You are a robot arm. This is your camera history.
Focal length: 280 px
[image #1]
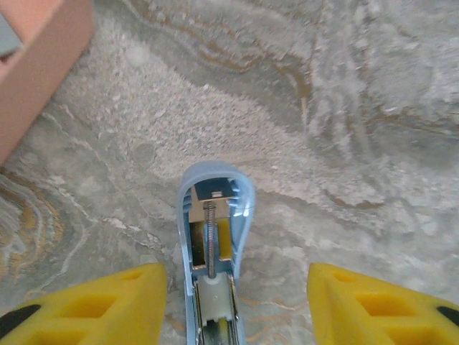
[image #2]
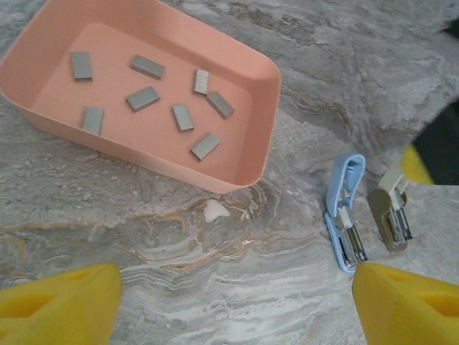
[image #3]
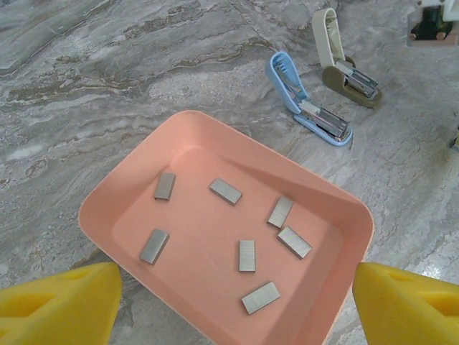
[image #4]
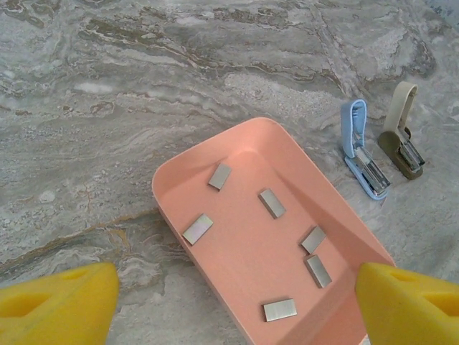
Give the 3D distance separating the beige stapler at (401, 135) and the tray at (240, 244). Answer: 23.4 cm
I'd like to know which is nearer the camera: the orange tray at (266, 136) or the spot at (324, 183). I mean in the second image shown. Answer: the orange tray at (266, 136)
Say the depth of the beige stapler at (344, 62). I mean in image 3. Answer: 29.9 cm
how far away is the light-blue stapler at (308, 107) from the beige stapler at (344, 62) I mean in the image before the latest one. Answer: 7.1 cm
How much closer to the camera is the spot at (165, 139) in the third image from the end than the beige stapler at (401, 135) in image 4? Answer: 9.2 cm
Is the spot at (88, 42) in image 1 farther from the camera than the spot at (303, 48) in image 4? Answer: no
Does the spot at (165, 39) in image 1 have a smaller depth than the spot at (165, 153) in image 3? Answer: yes
